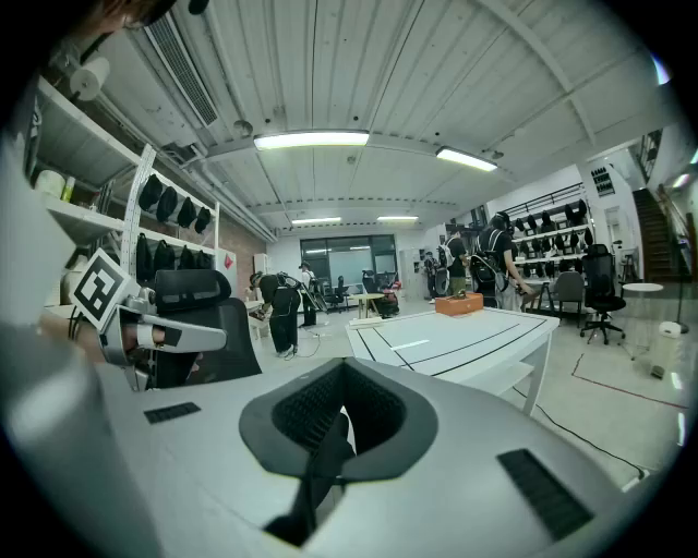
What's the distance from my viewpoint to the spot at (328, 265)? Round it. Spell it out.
four hundred forty-seven centimetres
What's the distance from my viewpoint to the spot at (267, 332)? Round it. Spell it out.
three hundred one centimetres
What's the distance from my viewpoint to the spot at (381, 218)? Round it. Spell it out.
four hundred eleven centimetres
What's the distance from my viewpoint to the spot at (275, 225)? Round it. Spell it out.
four hundred nineteen centimetres
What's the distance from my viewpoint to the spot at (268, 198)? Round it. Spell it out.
three hundred thirteen centimetres
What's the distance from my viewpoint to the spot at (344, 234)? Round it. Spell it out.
four hundred fifty centimetres
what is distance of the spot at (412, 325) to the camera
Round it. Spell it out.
seventy-three centimetres
